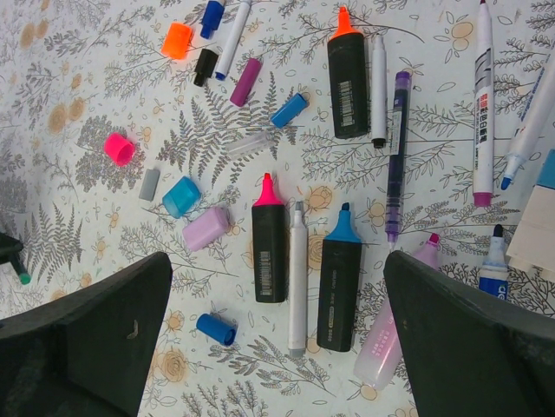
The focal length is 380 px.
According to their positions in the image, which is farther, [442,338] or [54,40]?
[54,40]

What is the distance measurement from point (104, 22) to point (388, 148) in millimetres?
398

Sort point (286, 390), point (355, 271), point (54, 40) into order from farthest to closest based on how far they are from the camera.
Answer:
point (54, 40), point (286, 390), point (355, 271)

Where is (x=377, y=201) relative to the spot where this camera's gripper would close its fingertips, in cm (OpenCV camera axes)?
(6.9, -2.5, 11.0)

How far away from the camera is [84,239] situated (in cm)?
42.1

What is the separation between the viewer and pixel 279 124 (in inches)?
11.92

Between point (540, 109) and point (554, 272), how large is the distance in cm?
9.3

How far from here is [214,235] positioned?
0.31 m

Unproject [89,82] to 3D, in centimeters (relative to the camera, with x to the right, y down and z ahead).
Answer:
(-22.9, -15.3, 45.7)

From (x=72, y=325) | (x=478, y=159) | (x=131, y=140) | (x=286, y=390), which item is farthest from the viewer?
(x=131, y=140)

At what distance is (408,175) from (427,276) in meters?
0.15

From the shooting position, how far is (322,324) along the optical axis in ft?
0.84

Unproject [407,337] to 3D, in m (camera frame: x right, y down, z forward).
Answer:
(0.043, 0.043, 0.124)

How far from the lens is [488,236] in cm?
22.2

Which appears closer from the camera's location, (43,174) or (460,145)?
(460,145)

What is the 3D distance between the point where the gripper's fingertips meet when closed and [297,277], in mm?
127

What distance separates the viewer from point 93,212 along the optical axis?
0.42 m

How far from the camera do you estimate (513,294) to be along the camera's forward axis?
21.2 cm

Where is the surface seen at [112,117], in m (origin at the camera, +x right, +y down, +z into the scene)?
(-0.187, -0.103, 0.425)

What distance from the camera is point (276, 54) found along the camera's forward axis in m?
0.32

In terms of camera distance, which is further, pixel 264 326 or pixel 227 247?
pixel 227 247

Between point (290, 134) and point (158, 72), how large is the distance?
0.18 m

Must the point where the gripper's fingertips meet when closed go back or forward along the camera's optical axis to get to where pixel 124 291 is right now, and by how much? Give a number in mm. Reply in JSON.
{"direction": "back", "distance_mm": 44}

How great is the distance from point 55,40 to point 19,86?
9.6cm

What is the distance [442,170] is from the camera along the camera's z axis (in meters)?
0.24

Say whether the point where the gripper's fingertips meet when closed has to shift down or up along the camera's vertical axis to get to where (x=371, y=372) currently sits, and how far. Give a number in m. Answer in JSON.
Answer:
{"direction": "down", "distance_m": 0.082}

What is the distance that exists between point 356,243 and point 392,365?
78 millimetres
